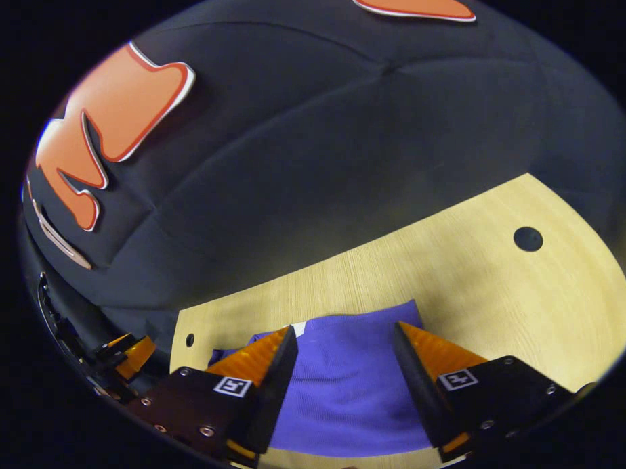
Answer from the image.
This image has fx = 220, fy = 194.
Between point (232, 182) and point (170, 152), the object deeper in the scene is point (232, 182).
Seen from the camera, point (414, 86) lies at a depth of 15cm.
In this photo, of point (244, 327) and point (341, 88), the one closer to the camera is point (341, 88).
